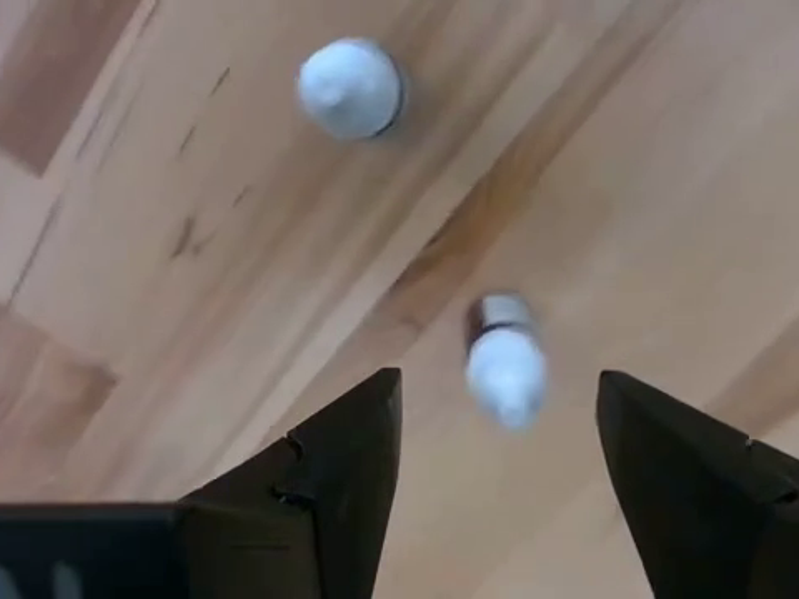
What depth does the camera see the white-capped bottle near <505, 363> at in millimetres? Digits only.
120
